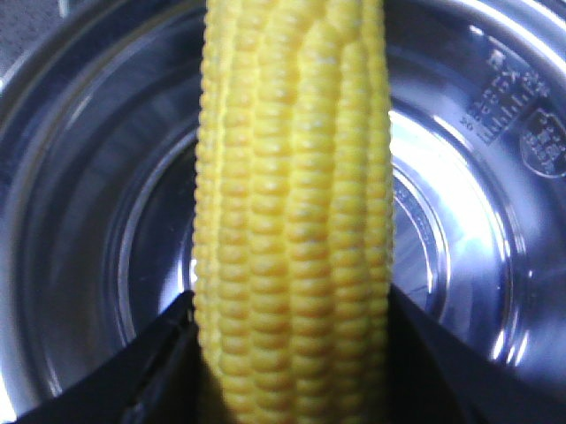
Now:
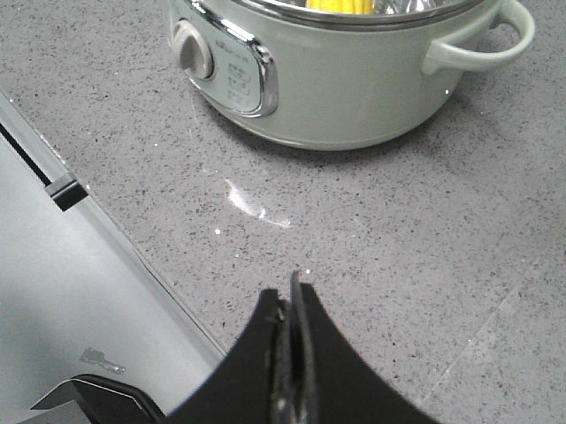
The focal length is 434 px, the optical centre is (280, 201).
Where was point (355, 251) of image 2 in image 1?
out of view
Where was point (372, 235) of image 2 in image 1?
out of view
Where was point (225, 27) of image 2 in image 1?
out of view
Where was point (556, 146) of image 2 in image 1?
out of view
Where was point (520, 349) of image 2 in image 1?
out of view
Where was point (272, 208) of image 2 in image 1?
out of view
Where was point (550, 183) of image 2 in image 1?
out of view
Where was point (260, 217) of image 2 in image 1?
out of view
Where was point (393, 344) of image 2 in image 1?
out of view
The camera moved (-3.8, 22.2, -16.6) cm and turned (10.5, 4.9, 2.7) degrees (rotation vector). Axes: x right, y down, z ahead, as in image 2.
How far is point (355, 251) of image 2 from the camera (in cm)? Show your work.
In image 1: out of view, so can't triangulate
Depth by eye ≈ 32.1 cm
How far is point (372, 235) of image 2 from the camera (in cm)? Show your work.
In image 1: out of view, so can't triangulate
Depth by eye ≈ 32.8 cm
